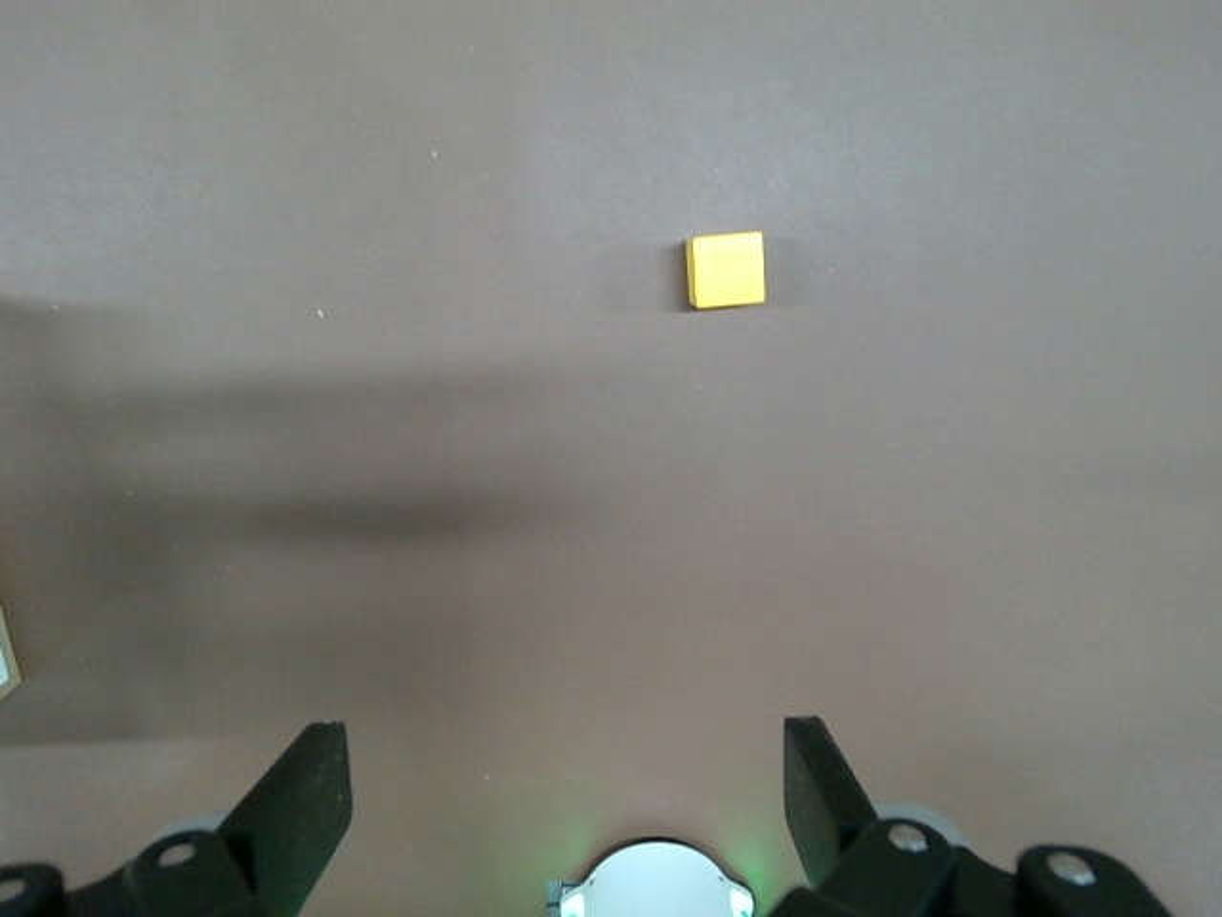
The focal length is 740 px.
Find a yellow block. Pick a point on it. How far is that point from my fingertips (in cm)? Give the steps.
Where the fingertips would meet: at (567, 730), depth: about 16.4 cm
Yellow block: at (722, 262), depth: about 52.2 cm
Ahead = object depth - fingertip depth = 52.2 - 16.4 = 35.8 cm
Right of the fingertips: about 8.6 cm
Down from the fingertips: about -20.0 cm
Total distance = sqrt(ahead^2 + right^2 + down^2) = sqrt(35.8^2 + 8.6^2 + (-20.0)^2) = 41.9 cm
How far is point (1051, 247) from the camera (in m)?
0.568
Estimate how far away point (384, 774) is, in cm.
69.0
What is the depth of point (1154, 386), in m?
0.596
